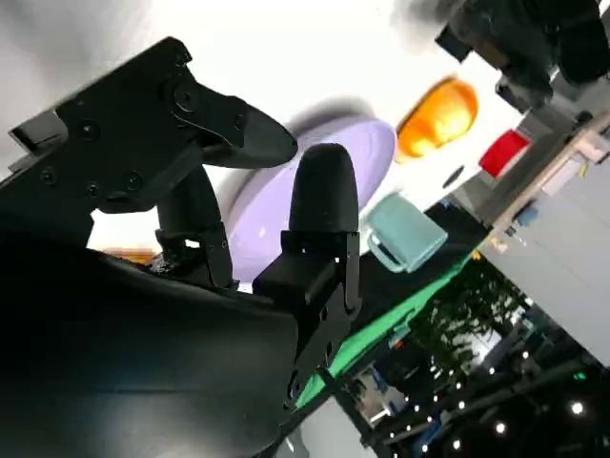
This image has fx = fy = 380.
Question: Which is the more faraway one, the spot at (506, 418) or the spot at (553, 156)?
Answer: the spot at (506, 418)

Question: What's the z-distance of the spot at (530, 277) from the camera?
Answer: approx. 2.47 metres

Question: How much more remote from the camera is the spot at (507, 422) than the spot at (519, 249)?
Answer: approx. 1.46 metres

